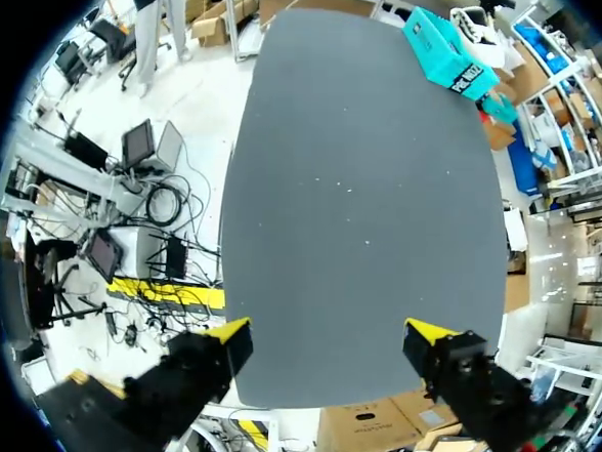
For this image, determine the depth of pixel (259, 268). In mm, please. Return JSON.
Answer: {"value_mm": 346}
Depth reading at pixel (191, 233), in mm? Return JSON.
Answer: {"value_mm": 1011}
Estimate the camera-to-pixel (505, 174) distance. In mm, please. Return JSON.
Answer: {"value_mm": 1336}
